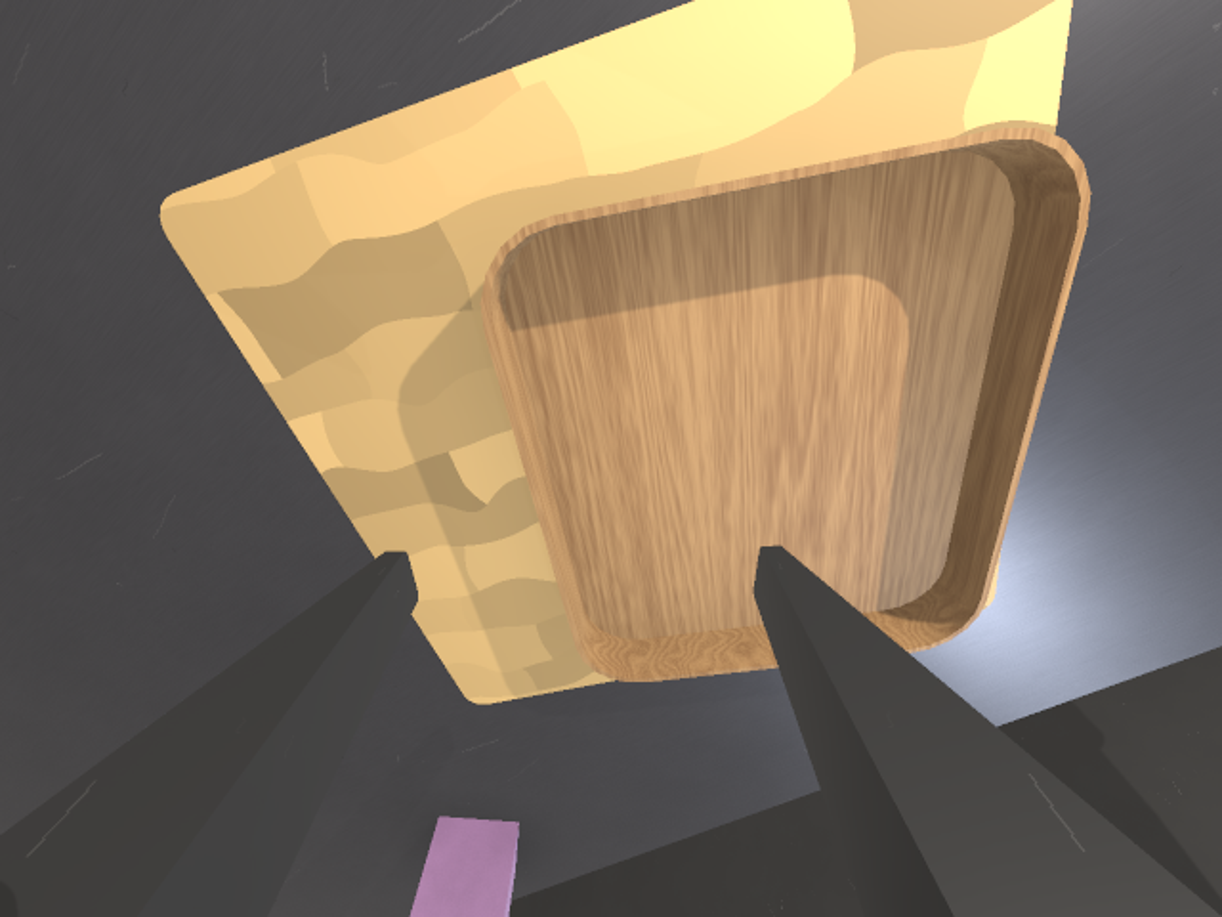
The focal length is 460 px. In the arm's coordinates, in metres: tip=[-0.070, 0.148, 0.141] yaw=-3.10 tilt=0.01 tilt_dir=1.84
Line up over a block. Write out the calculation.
Block: pixel (468, 870)
Going straight down, the gripper lands at: (594, 447)
Error right in the image ≈ -0.096 m
Error up in the image ≈ -0.304 m
Image right, in the arm's axes = (cos(yaw), sin(yaw)) = (cos(-3.10), sin(-3.10)) = (-0.999, -0.042)
Image up, in the arm's axes = (-sin(yaw), cos(yaw)) = (0.042, -0.999)
Move = error right × image right + error up × image up = -0.096 × (-0.999, -0.042) + (-0.304) × (0.042, -0.999) = (0.083, 0.308) m
Target = tip + move = (-0.070, 0.148) + (0.083, 0.308) = (0.013, 0.456) m
Length of the move = √(0.083² + 0.308²) = 0.319 m
Lined up before moving (within 0.02 m)? 0.319 ≥ 0.02, so no
